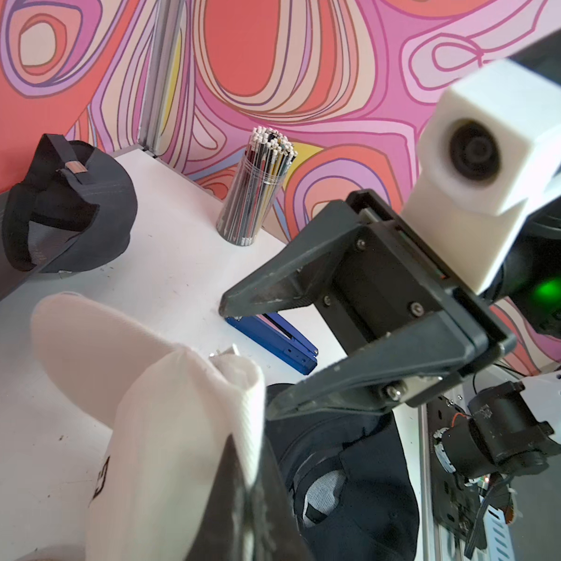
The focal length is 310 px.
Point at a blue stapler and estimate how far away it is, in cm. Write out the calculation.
Position in the image: (271, 332)
Endpoints: (266, 349), (286, 321)
Size in the image = sqrt((286 - 266)**2 + (349 - 321)**2) = 34 px
Physical size ~ 4.9 cm
Depth = focal length * physical size / size in the image = 310 * 4.9 / 34 = 44.7 cm
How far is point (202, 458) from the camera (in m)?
0.09
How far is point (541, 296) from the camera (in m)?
0.21
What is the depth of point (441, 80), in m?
0.50
